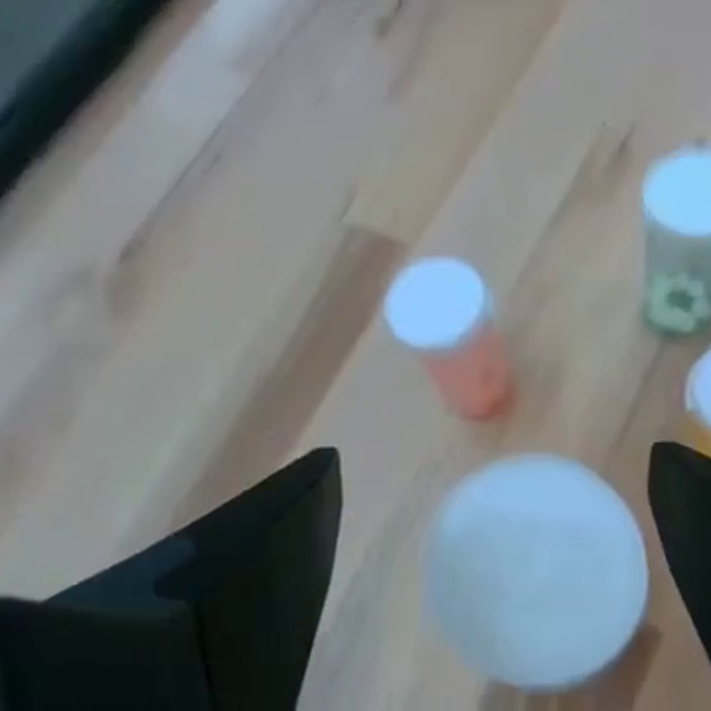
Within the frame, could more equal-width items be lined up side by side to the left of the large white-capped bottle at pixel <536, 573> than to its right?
yes
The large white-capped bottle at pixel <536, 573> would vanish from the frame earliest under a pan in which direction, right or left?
left
